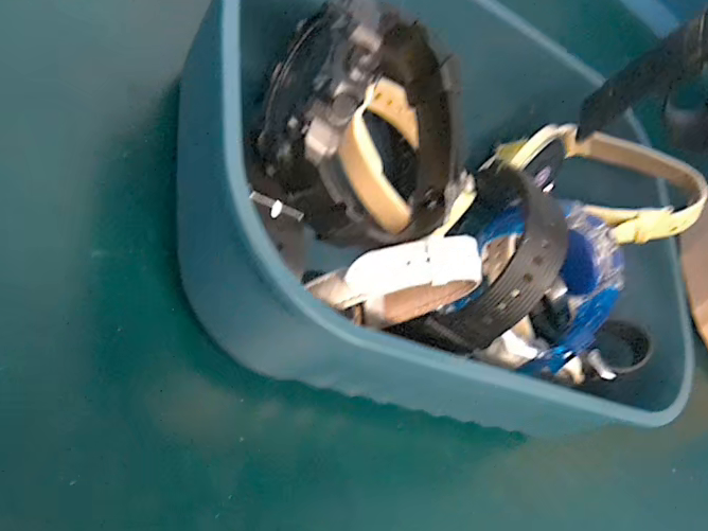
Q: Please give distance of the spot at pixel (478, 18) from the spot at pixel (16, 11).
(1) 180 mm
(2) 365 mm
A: 1
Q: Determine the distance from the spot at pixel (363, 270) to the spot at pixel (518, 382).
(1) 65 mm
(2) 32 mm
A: 1
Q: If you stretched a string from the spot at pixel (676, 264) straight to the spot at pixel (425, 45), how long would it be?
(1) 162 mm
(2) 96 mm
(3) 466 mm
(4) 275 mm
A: 1
